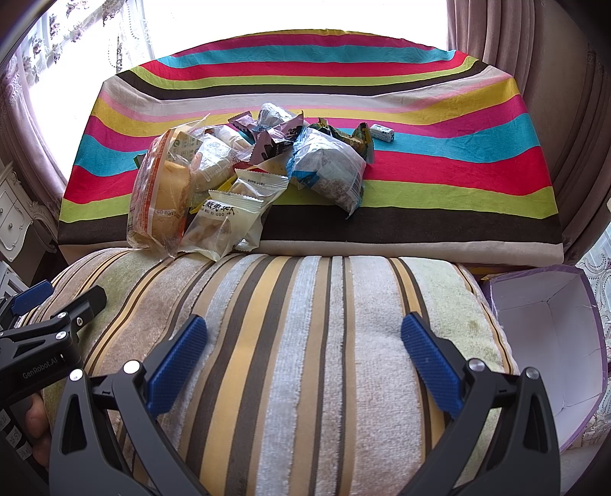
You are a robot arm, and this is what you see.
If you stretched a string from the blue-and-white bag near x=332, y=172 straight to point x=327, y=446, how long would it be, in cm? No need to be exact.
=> 19 cm
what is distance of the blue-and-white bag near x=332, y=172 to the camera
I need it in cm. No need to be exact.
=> 20 cm
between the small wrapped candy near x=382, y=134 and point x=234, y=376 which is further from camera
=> the small wrapped candy near x=382, y=134
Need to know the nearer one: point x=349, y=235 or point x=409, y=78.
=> point x=349, y=235
